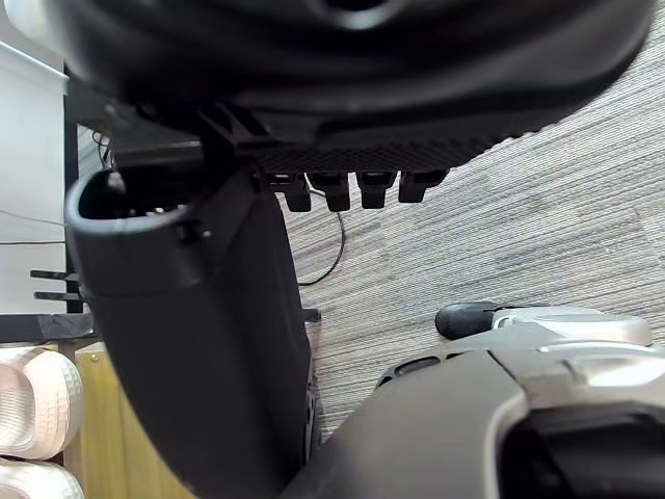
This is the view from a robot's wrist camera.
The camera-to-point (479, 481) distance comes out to 47 mm.
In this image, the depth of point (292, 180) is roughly 88 mm.
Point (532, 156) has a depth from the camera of 533 mm.
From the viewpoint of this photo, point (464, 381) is 71 mm away.
